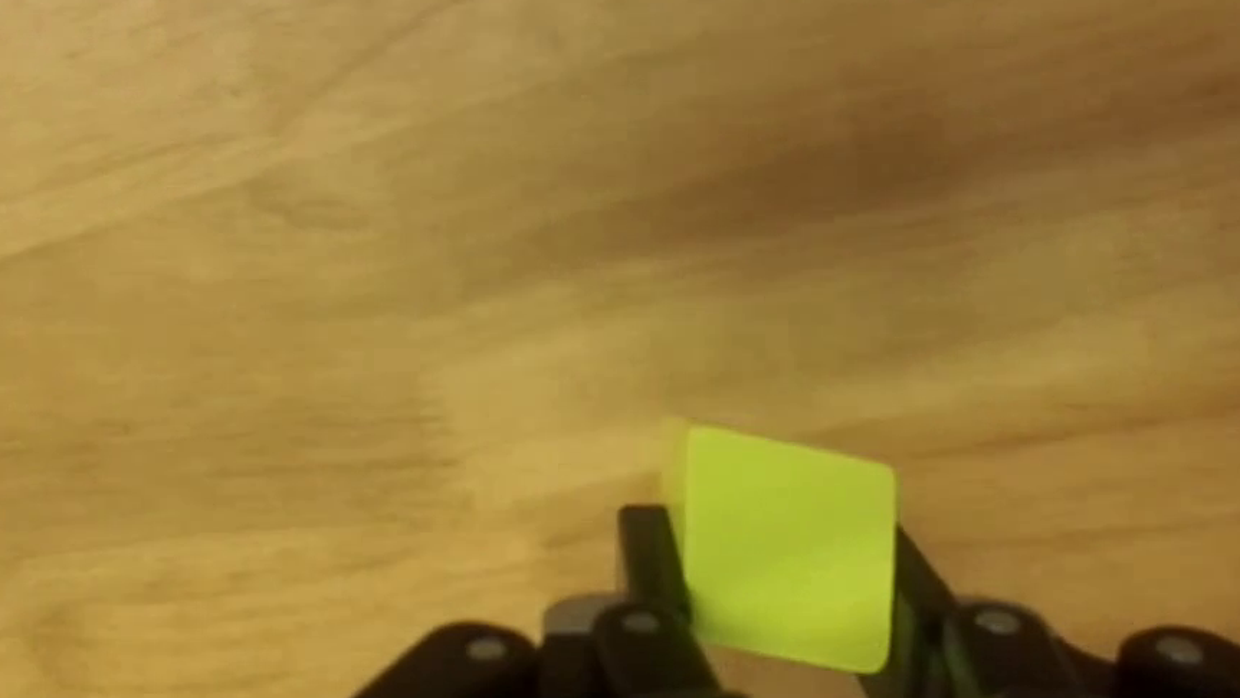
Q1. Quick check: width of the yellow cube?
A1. Approximately 3.1 centimetres.

